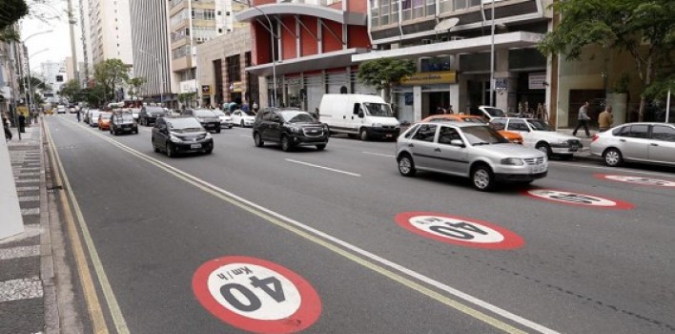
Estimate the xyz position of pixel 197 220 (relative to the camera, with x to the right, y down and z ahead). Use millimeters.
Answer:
(-2382, 919, 8844)

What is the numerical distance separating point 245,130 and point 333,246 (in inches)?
1226

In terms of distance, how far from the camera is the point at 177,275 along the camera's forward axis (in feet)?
20.1

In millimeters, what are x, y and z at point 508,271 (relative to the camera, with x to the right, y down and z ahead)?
(1968, 1201, 5965)

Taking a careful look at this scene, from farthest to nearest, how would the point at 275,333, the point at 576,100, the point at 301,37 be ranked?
the point at 301,37, the point at 576,100, the point at 275,333

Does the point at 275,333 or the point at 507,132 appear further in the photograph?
the point at 507,132

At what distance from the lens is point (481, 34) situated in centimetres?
3086

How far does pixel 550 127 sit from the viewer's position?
1864 centimetres

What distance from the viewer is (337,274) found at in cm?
600

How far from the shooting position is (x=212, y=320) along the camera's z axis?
16.0ft

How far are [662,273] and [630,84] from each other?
21.2 meters

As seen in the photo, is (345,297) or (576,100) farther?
(576,100)

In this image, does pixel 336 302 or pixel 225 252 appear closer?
pixel 336 302

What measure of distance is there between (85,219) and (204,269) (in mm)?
4174

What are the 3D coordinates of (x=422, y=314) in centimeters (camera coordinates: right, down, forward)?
(80, 137, 484)

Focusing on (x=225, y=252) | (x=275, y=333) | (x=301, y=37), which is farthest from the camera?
(x=301, y=37)

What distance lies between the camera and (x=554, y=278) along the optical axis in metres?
5.70

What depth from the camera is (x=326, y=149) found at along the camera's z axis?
21.4m

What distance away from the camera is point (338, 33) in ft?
147

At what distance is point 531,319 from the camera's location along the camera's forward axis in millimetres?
4668

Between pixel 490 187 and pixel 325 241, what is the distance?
502cm

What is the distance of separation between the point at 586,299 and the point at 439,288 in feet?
4.66

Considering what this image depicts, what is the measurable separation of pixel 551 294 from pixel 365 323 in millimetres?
2000
